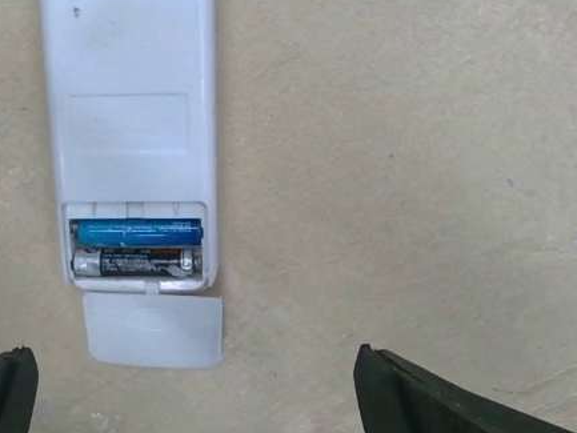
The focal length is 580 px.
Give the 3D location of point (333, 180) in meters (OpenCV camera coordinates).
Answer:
(0.015, -0.012, 0.208)

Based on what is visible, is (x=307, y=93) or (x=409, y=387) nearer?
(x=409, y=387)

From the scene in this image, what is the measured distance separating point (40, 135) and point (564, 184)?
0.18 m

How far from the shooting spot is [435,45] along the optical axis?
0.20 m

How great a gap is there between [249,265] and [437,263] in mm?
68

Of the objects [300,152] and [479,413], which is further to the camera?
[300,152]

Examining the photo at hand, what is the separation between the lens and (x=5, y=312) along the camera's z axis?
20.8 centimetres

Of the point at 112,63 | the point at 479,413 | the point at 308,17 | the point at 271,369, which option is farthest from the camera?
the point at 271,369

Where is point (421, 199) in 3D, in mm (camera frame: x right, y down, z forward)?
(46, -6, 212)

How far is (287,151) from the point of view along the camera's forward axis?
0.670ft

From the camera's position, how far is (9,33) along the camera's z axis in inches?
7.39

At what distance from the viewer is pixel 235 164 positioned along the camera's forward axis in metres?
0.20

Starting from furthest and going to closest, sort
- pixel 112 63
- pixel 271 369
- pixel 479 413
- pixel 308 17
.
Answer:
1. pixel 271 369
2. pixel 308 17
3. pixel 112 63
4. pixel 479 413

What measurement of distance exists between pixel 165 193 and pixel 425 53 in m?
0.10

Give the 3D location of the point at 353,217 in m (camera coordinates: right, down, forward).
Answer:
(0.022, 0.001, 0.211)

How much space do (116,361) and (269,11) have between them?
0.13m

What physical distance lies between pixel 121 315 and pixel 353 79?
11.2cm

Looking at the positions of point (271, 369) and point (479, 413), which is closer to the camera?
point (479, 413)

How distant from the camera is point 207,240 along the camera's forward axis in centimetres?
19.2

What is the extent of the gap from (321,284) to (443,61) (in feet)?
0.28

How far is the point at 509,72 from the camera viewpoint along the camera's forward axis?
0.673 feet

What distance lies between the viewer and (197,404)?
22.2cm

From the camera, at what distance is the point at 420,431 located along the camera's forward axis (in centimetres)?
10.7
